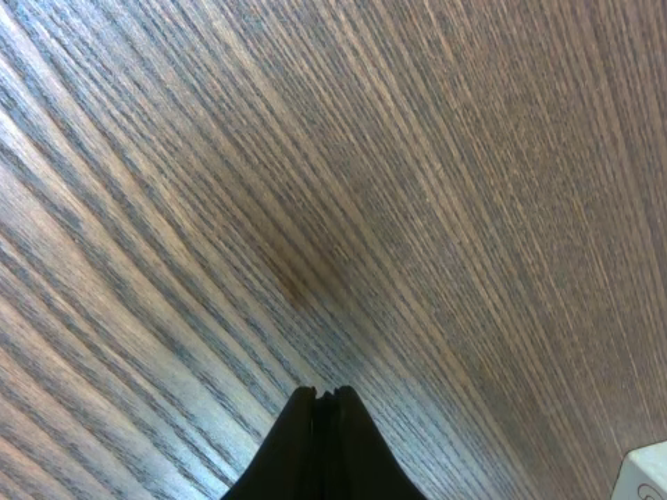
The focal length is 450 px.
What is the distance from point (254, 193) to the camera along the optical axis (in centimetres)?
9.5

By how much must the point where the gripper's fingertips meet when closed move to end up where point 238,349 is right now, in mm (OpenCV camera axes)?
(-21, -10, 12)

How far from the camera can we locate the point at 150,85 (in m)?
0.082

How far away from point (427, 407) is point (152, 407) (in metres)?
0.075

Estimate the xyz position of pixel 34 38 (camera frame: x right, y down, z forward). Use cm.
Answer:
(-5.1, -3.6, 7.5)

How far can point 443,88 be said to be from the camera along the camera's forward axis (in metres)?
0.097

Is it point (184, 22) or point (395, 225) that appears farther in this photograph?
point (395, 225)

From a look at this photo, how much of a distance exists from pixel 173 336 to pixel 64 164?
4.2 cm

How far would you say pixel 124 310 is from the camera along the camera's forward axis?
96mm

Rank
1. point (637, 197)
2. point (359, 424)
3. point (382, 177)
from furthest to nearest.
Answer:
point (637, 197), point (382, 177), point (359, 424)

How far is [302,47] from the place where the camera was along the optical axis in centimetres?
8.7

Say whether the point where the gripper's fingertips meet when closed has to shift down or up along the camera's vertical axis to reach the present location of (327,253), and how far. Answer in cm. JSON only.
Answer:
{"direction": "up", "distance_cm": 3.3}

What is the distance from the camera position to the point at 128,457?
4.35 inches

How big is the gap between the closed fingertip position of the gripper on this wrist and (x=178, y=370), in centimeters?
3.6

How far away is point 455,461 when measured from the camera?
14.3 centimetres

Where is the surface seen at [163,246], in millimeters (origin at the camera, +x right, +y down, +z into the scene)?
(-36, -1, 94)

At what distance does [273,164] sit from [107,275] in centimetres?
4.1

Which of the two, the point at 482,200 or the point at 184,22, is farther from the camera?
the point at 482,200

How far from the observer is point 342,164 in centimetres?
9.8

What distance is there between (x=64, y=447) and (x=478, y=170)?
0.387 ft

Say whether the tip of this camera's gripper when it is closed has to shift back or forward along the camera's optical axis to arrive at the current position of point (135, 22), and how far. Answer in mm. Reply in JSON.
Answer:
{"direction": "back", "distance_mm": 17}

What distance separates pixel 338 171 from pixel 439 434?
0.088 meters

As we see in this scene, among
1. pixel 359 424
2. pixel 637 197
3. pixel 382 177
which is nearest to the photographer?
pixel 359 424

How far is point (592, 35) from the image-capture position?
10.2cm

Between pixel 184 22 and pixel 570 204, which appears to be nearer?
pixel 184 22

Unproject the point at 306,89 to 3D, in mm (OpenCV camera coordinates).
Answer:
(-5, -32, 90)
